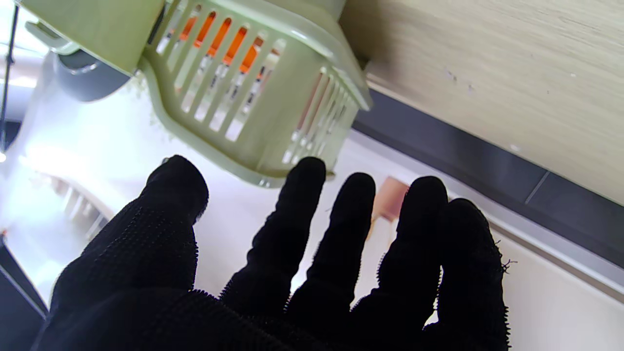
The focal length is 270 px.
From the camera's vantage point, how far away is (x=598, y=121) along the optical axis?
23.3 centimetres

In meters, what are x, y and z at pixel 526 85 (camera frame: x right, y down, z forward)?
(0.203, -0.087, 0.240)

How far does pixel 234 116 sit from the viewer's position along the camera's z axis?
0.242 meters

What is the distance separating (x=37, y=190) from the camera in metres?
1.004

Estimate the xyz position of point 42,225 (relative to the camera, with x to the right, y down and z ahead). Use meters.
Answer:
(-1.006, 0.171, 1.012)

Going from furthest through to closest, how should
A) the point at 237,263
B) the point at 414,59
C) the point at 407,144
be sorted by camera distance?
the point at 237,263 > the point at 407,144 > the point at 414,59

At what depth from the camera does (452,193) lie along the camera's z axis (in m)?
0.537

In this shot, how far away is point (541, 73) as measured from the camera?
21.1 cm

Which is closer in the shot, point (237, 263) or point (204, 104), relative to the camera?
point (204, 104)

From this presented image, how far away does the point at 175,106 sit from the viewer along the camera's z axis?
0.852 ft

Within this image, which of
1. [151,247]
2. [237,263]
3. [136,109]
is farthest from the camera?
[136,109]

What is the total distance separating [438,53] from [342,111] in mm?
136

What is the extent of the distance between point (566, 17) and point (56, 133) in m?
1.324

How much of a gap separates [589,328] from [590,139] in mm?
382

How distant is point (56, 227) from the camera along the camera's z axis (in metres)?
0.997

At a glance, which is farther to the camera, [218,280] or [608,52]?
[218,280]

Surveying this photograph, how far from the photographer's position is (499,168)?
1.623 ft

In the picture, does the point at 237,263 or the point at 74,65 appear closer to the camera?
the point at 74,65

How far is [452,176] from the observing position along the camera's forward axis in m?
0.535

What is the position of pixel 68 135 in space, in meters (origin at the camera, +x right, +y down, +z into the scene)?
(-0.843, -0.164, 0.945)

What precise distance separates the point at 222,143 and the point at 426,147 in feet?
1.499

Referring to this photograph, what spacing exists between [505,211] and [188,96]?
562mm

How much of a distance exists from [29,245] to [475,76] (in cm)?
151.0
